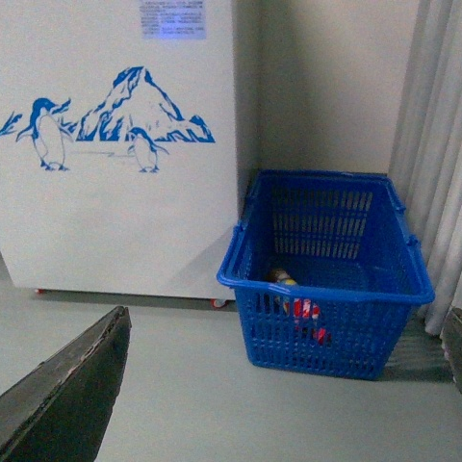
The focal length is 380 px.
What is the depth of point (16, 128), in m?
0.688
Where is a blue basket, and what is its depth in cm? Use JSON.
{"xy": [332, 228], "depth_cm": 99.0}
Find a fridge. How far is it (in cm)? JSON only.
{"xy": [101, 117], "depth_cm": 66.9}
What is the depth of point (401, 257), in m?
0.706
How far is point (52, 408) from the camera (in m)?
0.069
